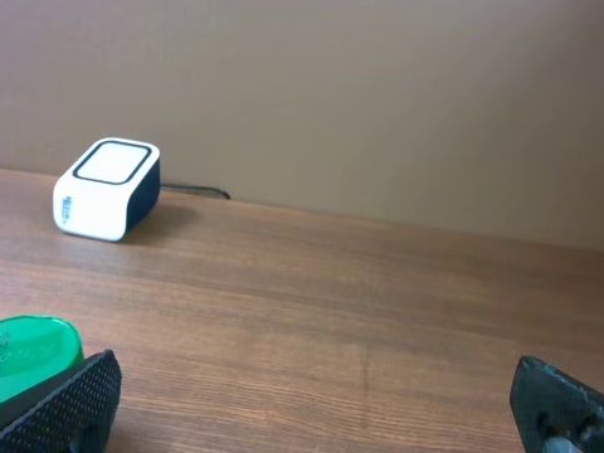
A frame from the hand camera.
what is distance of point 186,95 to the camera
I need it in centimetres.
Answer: around 57.4 centimetres
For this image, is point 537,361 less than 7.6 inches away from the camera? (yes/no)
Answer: yes
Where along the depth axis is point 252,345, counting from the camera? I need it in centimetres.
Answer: around 36.0 centimetres
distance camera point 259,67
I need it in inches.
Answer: around 21.7 inches
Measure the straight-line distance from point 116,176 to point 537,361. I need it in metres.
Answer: around 0.491 metres
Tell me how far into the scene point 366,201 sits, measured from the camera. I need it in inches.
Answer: around 24.7 inches
